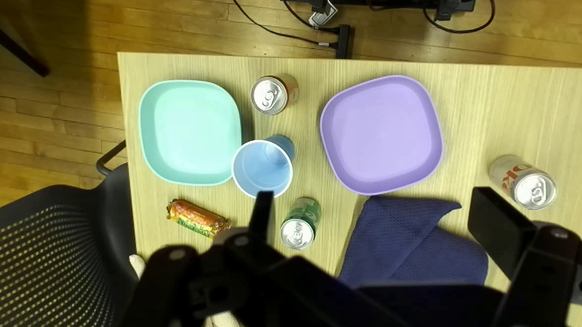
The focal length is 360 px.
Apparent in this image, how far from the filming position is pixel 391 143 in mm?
604

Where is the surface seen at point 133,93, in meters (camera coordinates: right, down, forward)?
(-0.284, -0.126, 0.671)

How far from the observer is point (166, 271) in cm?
10.1

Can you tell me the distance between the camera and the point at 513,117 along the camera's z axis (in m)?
0.559

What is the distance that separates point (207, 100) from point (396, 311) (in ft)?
1.983

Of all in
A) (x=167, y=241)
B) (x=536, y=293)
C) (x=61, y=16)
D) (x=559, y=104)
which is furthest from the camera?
(x=61, y=16)

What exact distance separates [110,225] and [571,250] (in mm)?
1142

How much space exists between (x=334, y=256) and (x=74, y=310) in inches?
27.08

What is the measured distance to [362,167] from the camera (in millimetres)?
623

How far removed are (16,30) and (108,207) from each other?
3.230 ft

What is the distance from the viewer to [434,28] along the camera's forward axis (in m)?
1.209

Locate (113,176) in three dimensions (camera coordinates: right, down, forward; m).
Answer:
(-0.498, 0.037, 1.042)

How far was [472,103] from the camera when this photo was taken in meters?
0.564

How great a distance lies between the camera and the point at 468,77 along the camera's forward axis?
55.7 cm

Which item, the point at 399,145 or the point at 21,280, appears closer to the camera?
the point at 399,145

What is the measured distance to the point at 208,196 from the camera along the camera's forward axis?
695 millimetres

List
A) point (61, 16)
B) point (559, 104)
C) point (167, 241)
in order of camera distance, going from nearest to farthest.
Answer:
point (559, 104)
point (167, 241)
point (61, 16)

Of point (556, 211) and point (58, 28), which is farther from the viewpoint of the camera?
point (58, 28)

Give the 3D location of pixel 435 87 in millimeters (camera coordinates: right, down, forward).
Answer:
(229, -121, 569)

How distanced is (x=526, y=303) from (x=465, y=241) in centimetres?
58.5

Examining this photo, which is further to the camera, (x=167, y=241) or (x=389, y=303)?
(x=167, y=241)

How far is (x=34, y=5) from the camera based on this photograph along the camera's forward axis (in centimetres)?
145.9

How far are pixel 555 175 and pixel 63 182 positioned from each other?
1.764 m
